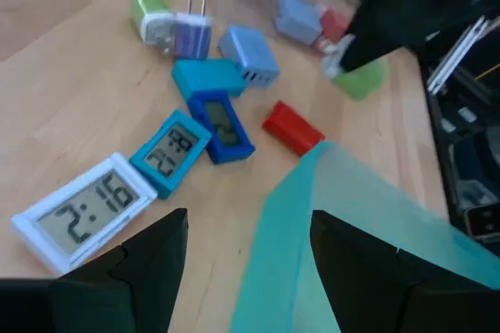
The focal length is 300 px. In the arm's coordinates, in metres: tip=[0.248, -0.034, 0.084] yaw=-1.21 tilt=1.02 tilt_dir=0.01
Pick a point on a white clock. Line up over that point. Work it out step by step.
White clock: pixel (83, 215)
Where the gripper would land: (160, 278)
Offset right in the picture ≈ -0.051 m
Offset up in the picture ≈ 0.019 m
Picture right, in the arm's axes = (cos(yaw), sin(yaw)) = (cos(-1.21), sin(-1.21)) = (0.353, -0.936)
Picture up, in the arm's axes = (-sin(yaw), cos(yaw)) = (0.936, 0.353)
Move = offset right · picture right + offset up · picture up = -0.051 · (0.353, -0.936) + 0.019 · (0.936, 0.353) = (0.000, 0.054) m
Goal = tip + move = (0.248, -0.034) + (0.000, 0.054) = (0.248, 0.020) m
Length of the move = √(0.000² + 0.054²) = 0.054 m
Lined up to begin with (within 0.02 m)? 0.054 ≥ 0.02, so no
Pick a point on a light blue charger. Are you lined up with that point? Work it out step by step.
Light blue charger: pixel (247, 54)
Where the gripper would land: (160, 278)
Offset right in the picture ≈ 0.053 m
Offset up in the picture ≈ 0.209 m
Picture right, in the arm's axes = (cos(yaw), sin(yaw)) = (cos(-1.21), sin(-1.21)) = (0.353, -0.936)
Picture up, in the arm's axes = (-sin(yaw), cos(yaw)) = (0.936, 0.353)
Move = offset right · picture right + offset up · picture up = 0.053 · (0.353, -0.936) + 0.209 · (0.936, 0.353) = (0.214, 0.024) m
Goal = tip + move = (0.248, -0.034) + (0.214, 0.024) = (0.462, -0.010) m
Length of the move = √(0.214² + 0.024²) = 0.215 m
Lined up (within 0.02 m)? 0.215 ≥ 0.02, so no
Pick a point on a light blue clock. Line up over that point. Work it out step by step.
Light blue clock: pixel (169, 153)
Where the gripper would land: (160, 278)
Offset right in the picture ≈ -0.006 m (measured in the arm's xy plane; from this camera angle, the point appears right of the landing spot)
Offset up in the picture ≈ 0.083 m
Picture right, in the arm's axes = (cos(yaw), sin(yaw)) = (cos(-1.21), sin(-1.21)) = (0.353, -0.936)
Picture up, in the arm's axes = (-sin(yaw), cos(yaw)) = (0.936, 0.353)
Move = offset right · picture right + offset up · picture up = -0.006 · (0.353, -0.936) + 0.083 · (0.936, 0.353) = (0.076, 0.035) m
Goal = tip + move = (0.248, -0.034) + (0.076, 0.035) = (0.324, 0.001) m
Length of the move = √(0.076² + 0.035²) = 0.084 m
Lined up to begin with (within 0.02 m)? 0.084 ≥ 0.02, so no
